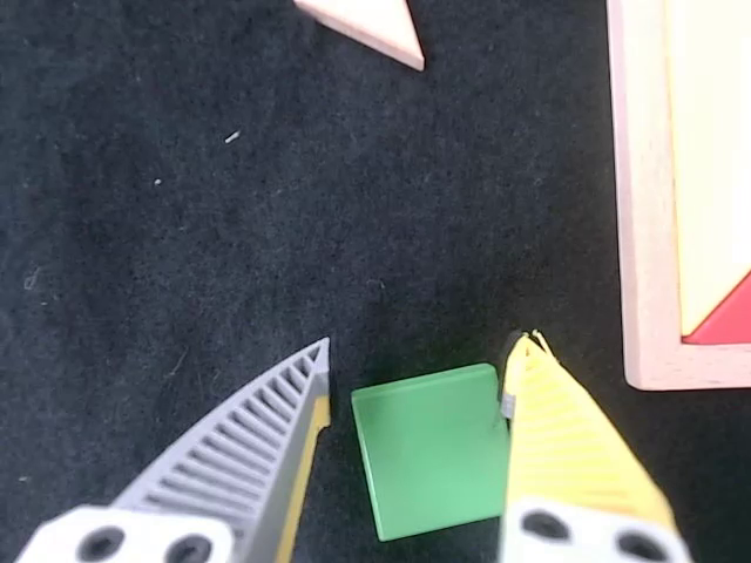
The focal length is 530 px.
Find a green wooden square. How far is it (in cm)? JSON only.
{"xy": [431, 445], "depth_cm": 12.4}
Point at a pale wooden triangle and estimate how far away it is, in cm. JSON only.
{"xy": [363, 22], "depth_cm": 12.5}
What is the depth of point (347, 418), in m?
0.135
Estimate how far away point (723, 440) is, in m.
0.132
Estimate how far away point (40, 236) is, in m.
0.136
